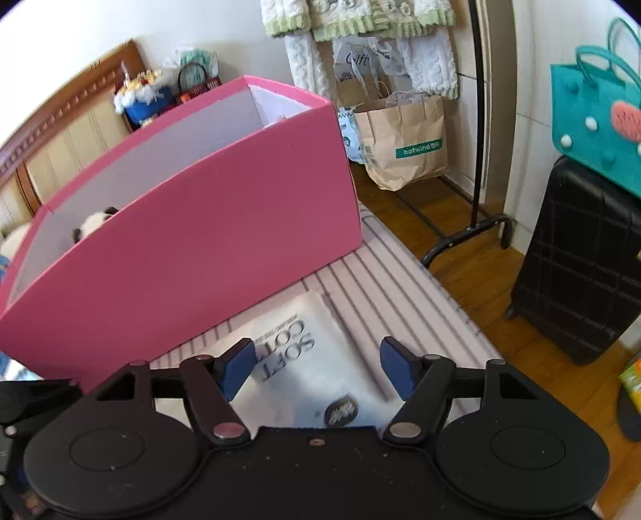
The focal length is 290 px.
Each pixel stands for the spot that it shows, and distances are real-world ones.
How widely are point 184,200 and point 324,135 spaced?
3.14 inches

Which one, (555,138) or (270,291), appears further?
(555,138)

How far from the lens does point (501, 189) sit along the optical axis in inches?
40.64

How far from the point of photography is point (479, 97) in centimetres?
50.3

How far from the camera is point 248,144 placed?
0.132 meters

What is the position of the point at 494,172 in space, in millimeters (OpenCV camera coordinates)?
(701, -417, 974)

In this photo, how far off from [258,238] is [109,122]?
4.273 ft

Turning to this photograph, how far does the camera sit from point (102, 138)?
94.9 centimetres

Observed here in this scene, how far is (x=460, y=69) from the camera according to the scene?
0.767 m

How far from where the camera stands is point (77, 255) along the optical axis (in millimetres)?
122

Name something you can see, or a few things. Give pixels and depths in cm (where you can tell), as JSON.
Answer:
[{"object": "paper bag", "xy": [405, 145], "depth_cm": 91.1}, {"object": "black suitcase", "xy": [577, 260]}, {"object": "pink box", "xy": [192, 223], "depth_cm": 14.6}]

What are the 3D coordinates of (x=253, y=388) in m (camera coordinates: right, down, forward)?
(-0.032, 0.058, 0.147)

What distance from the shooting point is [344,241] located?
20.6 cm

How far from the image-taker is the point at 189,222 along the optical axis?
145mm

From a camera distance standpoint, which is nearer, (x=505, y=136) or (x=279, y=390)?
(x=279, y=390)

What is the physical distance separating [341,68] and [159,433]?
4.780 feet

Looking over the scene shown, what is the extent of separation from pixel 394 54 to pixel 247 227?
1.214 meters

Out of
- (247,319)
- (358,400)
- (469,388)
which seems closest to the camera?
(469,388)
